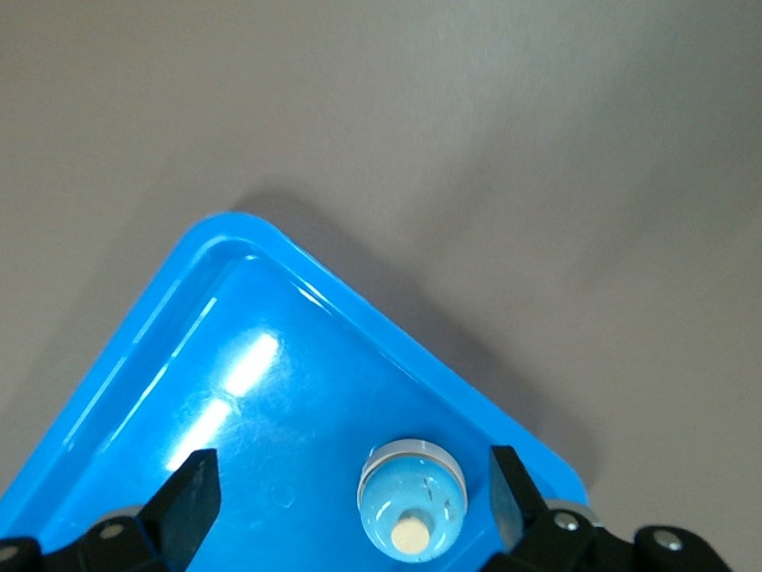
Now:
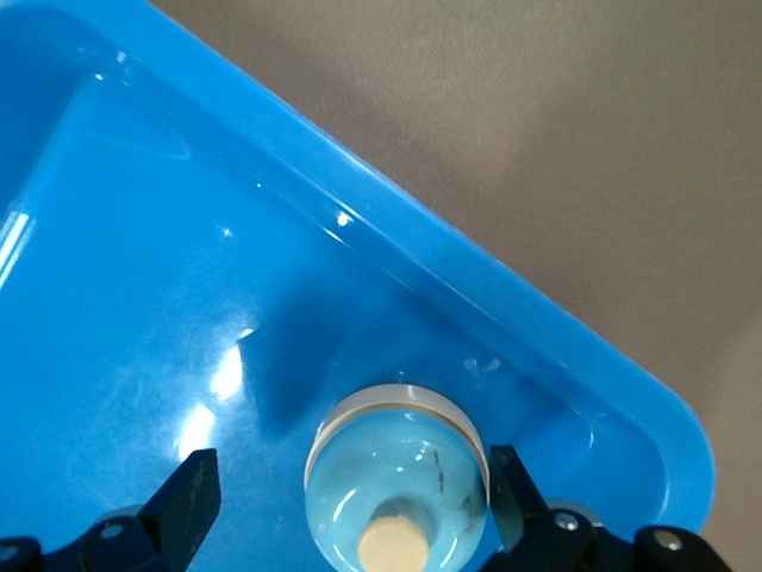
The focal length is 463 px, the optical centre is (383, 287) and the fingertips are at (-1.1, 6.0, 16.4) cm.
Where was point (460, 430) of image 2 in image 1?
[450, 470]
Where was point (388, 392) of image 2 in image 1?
[410, 445]
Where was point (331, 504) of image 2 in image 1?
[375, 509]
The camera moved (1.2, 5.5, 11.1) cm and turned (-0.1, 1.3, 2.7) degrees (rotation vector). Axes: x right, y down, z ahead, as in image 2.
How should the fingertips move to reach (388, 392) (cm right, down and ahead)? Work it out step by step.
In image 1: (410, 445)
Lens distortion: small
Corrected for the turn = (410, 445) rotated by (0.1, -1.3, -2.7) degrees = (407, 443)
Disparity in y = 443 - 392 = 51 px
Pixels from centre = 443 - 287 = 156 px
Depth = (focal length · move down - pixels from centre · move ahead) / disparity = (463 · 5.5 - 156 · 11.1) / 51 = (2546.5 - 1731.6) / 51 = 814.9 / 51 = 16.0 cm
Right of the camera = (x - centre x) · depth / focal length = (388 - 383) · 16.0 / 463 = 0.2 cm
Down from the camera = (y - centre y) · depth / focal length = (392 - 287) · 16.0 / 463 = 3.6 cm
Offset = (right, down, depth) - fingertips = (0.2, 3.6, 16.0) - (-1.1, 6.0, 16.4) = (1.3, -2.4, -0.4) cm
Between the fingers? no
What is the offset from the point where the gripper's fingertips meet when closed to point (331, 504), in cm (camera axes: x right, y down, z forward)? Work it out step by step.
In image 1: (375, 509)
Lens distortion: small
Corrected for the turn = (375, 509) rotated by (0.1, -1.3, -2.7) degrees = (375, 508)
Disparity in x = 375 - 331 = 44 px
Pixels from centre = 375 - 383 = -8 px
Depth = (focal length · move right - pixels from centre · move ahead) / disparity = (463 · 1.2 - (-8) · 11.1) / 44 = (555.6 - (-88.8)) / 44 = 644.4 / 44 = 14.6 cm
Right of the camera = (x - centre x) · depth / focal length = (331 - 383) · 14.6 / 463 = -1.6 cm
Down from the camera = (y - centre y) · depth / focal length = (504 - 287) · 14.6 / 463 = 6.8 cm
Offset = (right, down, depth) - fingertips = (-1.6, 6.8, 14.6) - (-1.1, 6.0, 16.4) = (-0.5, 0.8, -1.8) cm
Between the fingers? yes
